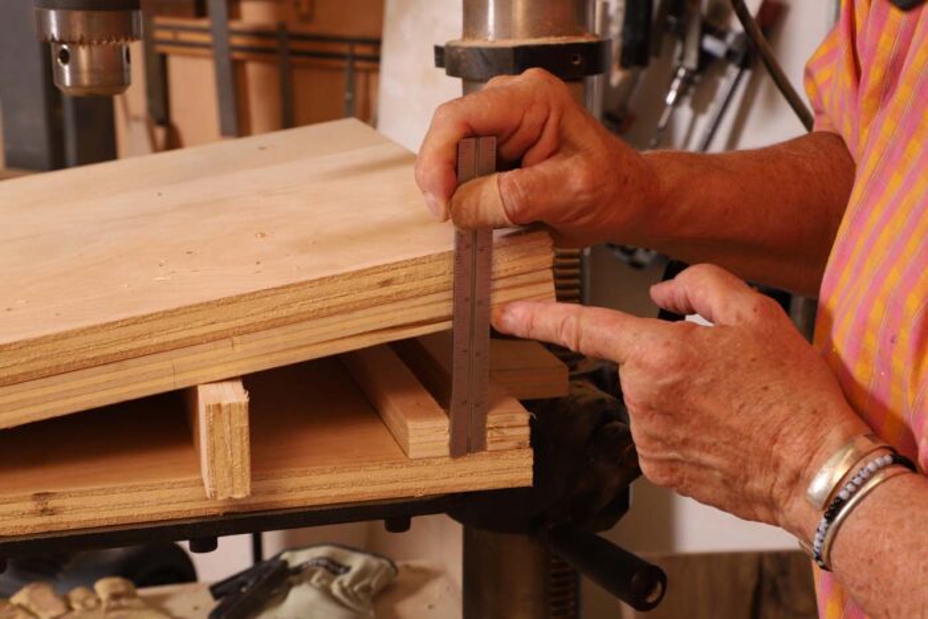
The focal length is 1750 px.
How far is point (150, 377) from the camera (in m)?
0.814
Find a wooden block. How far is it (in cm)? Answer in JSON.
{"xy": [439, 386], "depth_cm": 89.6}
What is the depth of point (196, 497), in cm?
83.3
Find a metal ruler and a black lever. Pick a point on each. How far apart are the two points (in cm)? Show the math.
Metal ruler: at (472, 313), depth ≈ 85.0 cm
Black lever: at (610, 566), depth ≈ 89.5 cm
Offset across the image ≈ 14.8 cm
Depth offset = 89.5 − 85.0 = 4.5 cm
Straight-line distance = √(offset across the image² + depth offset²) = √(14.8² + 4.5²) = 15.5 cm
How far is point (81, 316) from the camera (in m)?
0.812
